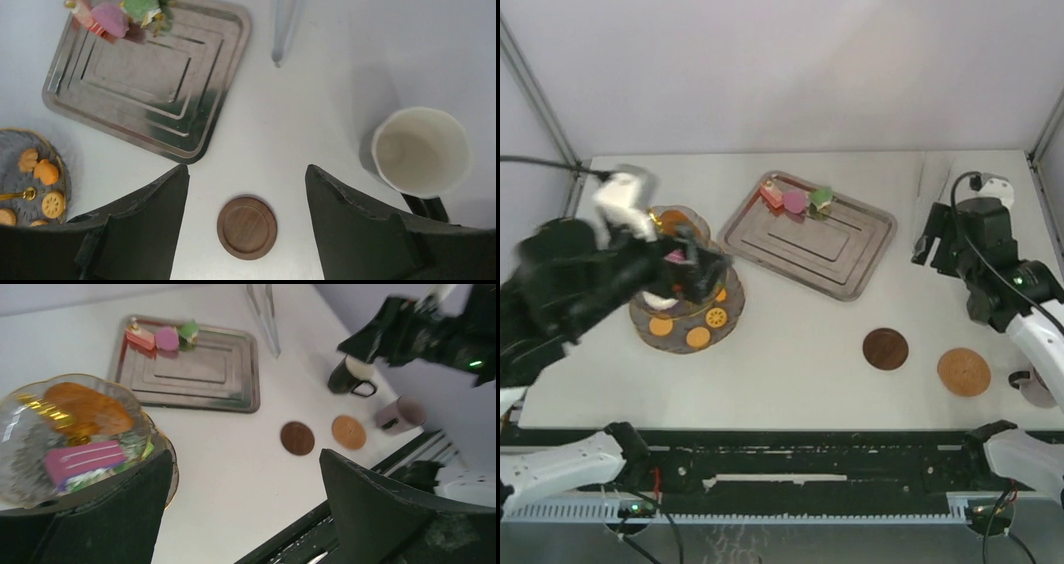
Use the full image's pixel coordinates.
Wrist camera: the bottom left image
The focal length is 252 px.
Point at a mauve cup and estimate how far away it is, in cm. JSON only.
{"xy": [401, 412], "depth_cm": 65.3}
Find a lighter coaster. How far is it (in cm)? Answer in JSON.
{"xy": [349, 432], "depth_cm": 67.5}
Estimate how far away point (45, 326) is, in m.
0.574
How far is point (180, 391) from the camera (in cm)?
59.7
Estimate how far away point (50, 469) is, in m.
0.245
